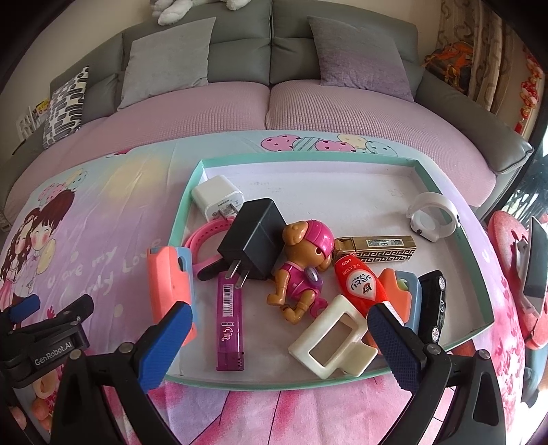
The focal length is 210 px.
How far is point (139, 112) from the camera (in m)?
0.47
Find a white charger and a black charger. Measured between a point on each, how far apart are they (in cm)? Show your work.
White charger: at (216, 198), depth ~ 18.8 cm
Black charger: at (254, 238), depth ~ 14.5 cm
Difference in the image plane ~ 5.6 cm
Depth difference = 18.8 - 14.5 = 4.3 cm
Distance = sqrt(difference in the image plane**2 + depth difference**2) = sqrt(5.6**2 + 4.3**2) = 7.1 cm
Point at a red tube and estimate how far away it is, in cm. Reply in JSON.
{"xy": [360, 286], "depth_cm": 13.7}
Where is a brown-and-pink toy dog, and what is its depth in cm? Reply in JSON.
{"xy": [301, 267], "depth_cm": 15.5}
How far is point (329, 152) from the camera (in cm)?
23.1
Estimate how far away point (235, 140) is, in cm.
31.1
